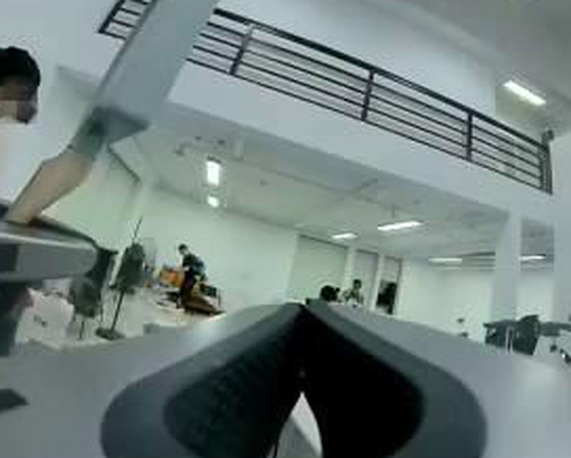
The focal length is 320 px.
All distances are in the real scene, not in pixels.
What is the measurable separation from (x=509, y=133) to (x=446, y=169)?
5.635 feet

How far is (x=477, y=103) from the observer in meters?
3.843

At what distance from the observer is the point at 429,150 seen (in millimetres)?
3229

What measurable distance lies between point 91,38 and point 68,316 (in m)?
2.618

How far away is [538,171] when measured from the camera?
3.934m

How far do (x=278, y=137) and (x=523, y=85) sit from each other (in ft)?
18.105

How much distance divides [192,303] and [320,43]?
20.008ft

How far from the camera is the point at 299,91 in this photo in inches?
127.67

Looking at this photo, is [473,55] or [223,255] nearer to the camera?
[473,55]

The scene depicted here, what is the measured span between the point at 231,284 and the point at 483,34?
24.231 ft

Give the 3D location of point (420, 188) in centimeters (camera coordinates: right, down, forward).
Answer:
(148.0, -40.7, 326.9)

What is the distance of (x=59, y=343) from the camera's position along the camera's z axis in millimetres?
2602

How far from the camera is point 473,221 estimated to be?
15.260 feet

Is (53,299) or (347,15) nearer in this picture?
(53,299)

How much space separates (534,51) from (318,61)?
4.132 metres

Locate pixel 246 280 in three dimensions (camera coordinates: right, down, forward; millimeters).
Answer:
(-946, 1269, 7924)

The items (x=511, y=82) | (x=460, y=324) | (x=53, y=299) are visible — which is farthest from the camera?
(x=460, y=324)

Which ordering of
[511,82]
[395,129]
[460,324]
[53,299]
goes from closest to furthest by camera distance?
[53,299] < [395,129] < [511,82] < [460,324]

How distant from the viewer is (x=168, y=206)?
297.90 inches

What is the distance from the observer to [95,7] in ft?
8.432

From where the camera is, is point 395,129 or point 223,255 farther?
point 223,255

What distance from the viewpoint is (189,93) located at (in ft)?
9.171

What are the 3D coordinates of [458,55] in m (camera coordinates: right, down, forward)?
(2.659, -2.538, 3.898)
